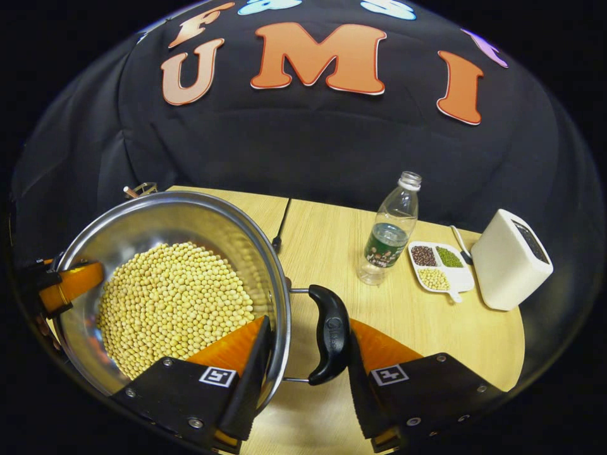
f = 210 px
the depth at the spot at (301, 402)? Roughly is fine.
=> It's roughly 7in from the lens.
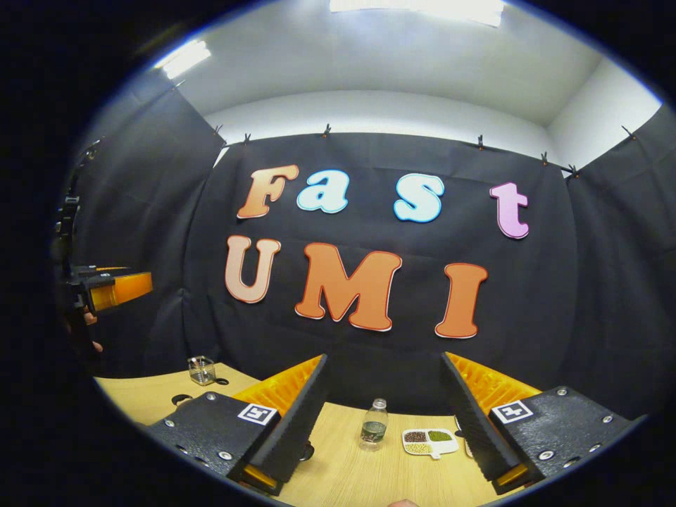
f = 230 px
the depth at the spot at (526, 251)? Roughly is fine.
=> It's roughly 23in from the lens.
